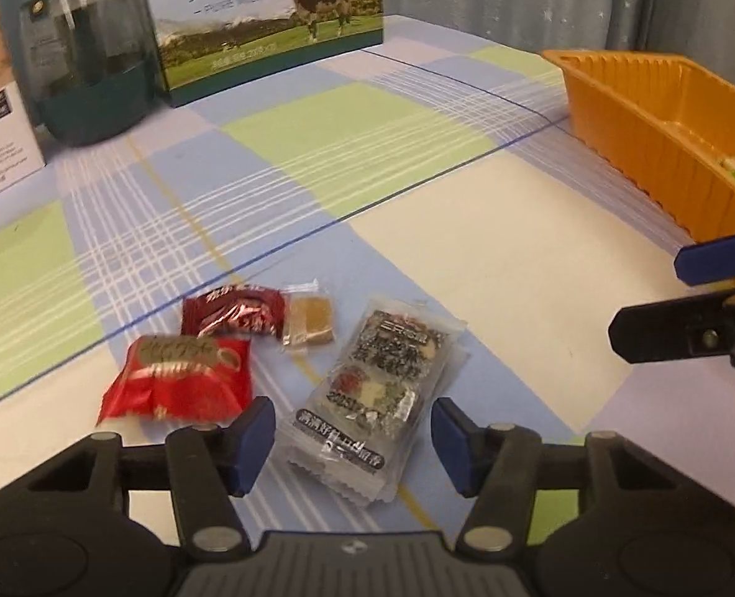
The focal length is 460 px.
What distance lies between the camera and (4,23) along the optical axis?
382 mm

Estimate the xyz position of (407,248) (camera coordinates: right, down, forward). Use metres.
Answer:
(0.022, -0.027, 0.250)

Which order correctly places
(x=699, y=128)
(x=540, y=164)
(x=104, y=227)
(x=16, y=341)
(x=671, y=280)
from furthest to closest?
(x=699, y=128), (x=540, y=164), (x=104, y=227), (x=671, y=280), (x=16, y=341)

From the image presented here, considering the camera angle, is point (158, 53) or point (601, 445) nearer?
point (601, 445)

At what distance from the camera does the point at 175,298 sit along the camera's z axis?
22.8 centimetres

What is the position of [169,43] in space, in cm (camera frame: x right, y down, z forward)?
(-18.6, -24.3, 36.3)

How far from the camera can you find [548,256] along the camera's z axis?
0.802 feet

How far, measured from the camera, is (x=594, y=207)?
0.902ft

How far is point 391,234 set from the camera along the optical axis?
258mm

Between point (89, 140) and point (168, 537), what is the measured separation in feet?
1.222

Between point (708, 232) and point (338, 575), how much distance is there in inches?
11.55

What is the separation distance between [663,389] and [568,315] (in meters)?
0.061

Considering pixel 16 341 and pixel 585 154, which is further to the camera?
pixel 585 154

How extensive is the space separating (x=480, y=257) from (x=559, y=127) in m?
0.191

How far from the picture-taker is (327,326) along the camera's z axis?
0.666ft

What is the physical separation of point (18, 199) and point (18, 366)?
202 mm

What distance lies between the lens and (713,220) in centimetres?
22.2

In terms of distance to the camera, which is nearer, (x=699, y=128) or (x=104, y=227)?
(x=104, y=227)

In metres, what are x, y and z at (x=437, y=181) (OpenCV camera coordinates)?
(0.046, -0.076, 0.293)

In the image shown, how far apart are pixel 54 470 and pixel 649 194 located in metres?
0.353

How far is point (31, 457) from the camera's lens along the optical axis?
162mm

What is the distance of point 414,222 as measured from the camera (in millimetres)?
265

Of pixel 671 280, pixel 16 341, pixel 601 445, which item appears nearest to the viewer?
pixel 601 445
